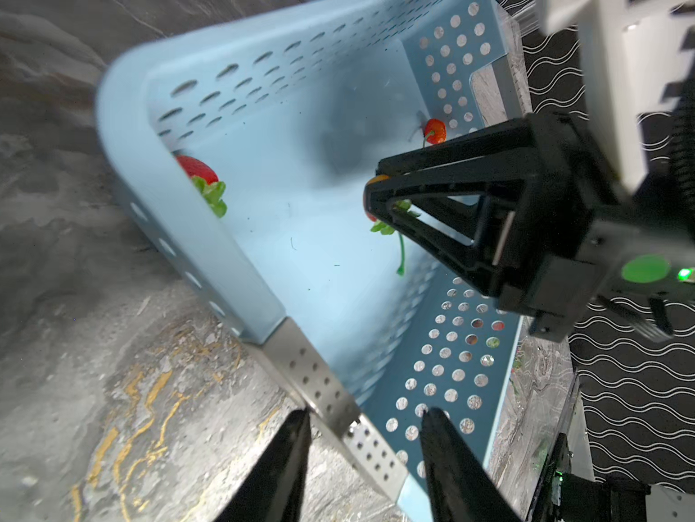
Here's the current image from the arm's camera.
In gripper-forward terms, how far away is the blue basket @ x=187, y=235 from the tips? About 1.1 cm along the axis.
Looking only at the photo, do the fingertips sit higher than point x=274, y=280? No.
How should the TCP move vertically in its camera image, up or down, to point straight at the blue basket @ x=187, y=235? Up, as the camera sees it.
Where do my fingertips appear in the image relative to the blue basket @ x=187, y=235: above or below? The fingertips appear below the blue basket @ x=187, y=235 in the image.
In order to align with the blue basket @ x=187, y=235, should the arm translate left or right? It's left for the blue basket @ x=187, y=235.
